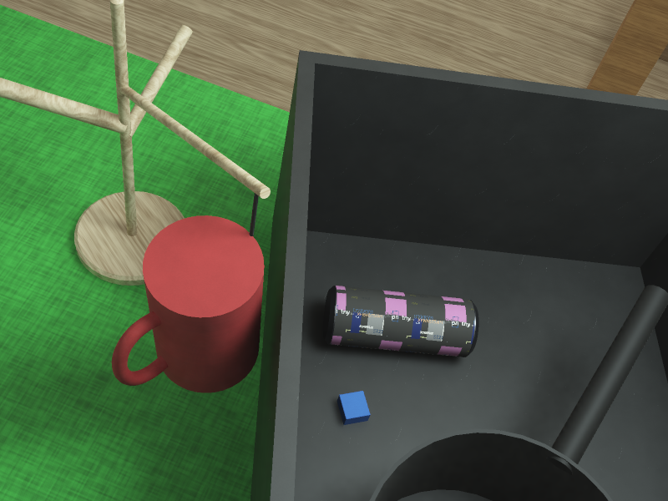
Is the block at <353, 407> in front of the mug at <199, 306>, as seen from the camera?
(A) Yes (B) No
-> (B) No
If you measured from the camera, would the spot at pixel <568, 422> or the spot at pixel <268, 61> be closer?
(A) the spot at pixel <268, 61> (B) the spot at pixel <568, 422>
-> (B) the spot at pixel <568, 422>
Guess how far the can at <400, 321> is from the lens.
(A) 72.6 cm (B) 106.9 cm
-> (A) 72.6 cm
Camera-to-spot at pixel <105, 280> range?
(A) 76.3 cm (B) 140.0 cm
-> (A) 76.3 cm
Figure out whether the spot at pixel <431, 246> or the spot at pixel <426, 454> is nearer the camera.
(A) the spot at pixel <431, 246> (B) the spot at pixel <426, 454>
-> (B) the spot at pixel <426, 454>
For this image, determine the depth of the spot at pixel <502, 288>.
(A) 54.2 cm (B) 82.6 cm (C) 35.5 cm
-> (B) 82.6 cm
how far between the block at <353, 407> and the can at <400, 321>
(A) 12.4 cm (B) 8.5 cm
-> (B) 8.5 cm
How much is the distance from the spot at pixel <426, 454> to the spot at pixel <502, 288>?
(A) 26.3 cm (B) 57.7 cm
-> (A) 26.3 cm
